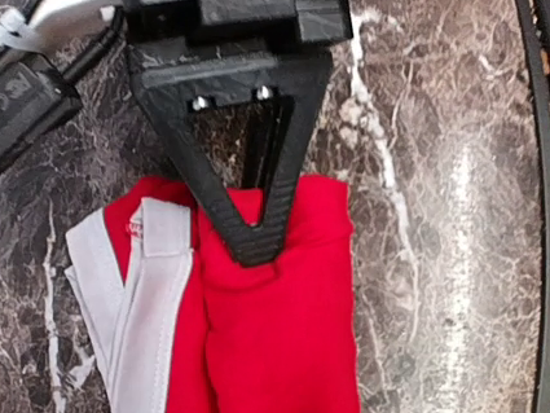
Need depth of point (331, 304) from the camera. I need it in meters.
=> 0.153 meters
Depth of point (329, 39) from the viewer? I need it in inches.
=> 4.8 inches
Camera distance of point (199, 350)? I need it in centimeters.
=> 15.8 centimeters
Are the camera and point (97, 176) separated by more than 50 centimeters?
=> no
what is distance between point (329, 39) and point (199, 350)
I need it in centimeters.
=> 11.6 centimeters
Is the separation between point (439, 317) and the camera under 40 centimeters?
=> yes
